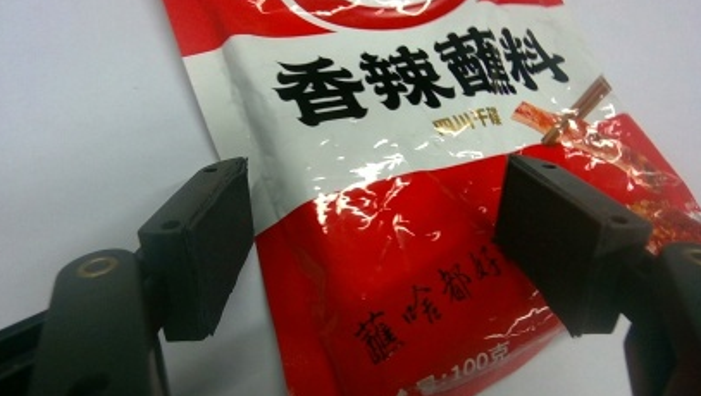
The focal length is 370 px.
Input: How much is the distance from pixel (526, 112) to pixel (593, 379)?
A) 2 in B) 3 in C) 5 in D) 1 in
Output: B
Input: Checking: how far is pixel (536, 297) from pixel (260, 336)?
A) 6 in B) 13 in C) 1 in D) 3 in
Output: D
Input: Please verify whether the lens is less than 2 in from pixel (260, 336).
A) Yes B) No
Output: B
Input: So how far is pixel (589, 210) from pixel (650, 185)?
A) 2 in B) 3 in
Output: B
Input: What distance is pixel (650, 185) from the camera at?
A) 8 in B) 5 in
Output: B
